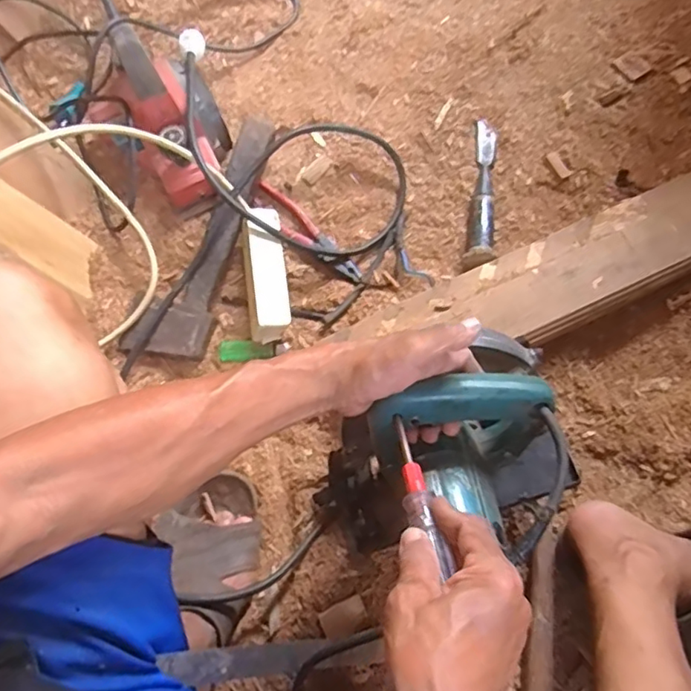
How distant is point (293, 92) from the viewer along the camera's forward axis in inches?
34.64

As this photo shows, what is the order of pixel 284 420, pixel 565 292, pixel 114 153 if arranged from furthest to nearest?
1. pixel 114 153
2. pixel 565 292
3. pixel 284 420

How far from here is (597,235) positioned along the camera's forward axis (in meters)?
0.73

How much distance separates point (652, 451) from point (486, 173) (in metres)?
0.41

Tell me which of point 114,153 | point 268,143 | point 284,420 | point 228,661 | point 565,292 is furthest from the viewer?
point 114,153

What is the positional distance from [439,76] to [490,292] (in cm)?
38.2

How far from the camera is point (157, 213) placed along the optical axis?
807 millimetres

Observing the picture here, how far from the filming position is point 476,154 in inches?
32.44

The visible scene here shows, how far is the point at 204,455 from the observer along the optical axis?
409mm

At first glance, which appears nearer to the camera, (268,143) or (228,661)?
(228,661)

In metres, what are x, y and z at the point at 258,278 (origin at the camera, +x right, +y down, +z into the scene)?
(-0.104, -0.081, 0.709)

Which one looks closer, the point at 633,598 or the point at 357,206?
the point at 633,598

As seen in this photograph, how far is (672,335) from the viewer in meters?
0.73

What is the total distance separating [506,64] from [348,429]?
628mm

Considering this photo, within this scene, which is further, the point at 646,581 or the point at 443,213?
the point at 443,213

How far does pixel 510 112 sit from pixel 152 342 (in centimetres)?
59.9

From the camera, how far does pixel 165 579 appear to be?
0.46 metres

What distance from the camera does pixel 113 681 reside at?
0.41 meters

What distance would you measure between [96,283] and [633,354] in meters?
0.69

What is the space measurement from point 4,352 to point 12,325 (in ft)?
0.07

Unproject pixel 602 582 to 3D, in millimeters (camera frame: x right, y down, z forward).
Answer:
(236, 218, 533)

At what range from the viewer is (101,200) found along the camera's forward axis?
0.82 metres

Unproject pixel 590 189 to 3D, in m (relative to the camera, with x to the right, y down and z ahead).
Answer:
(0.339, -0.216, 0.805)
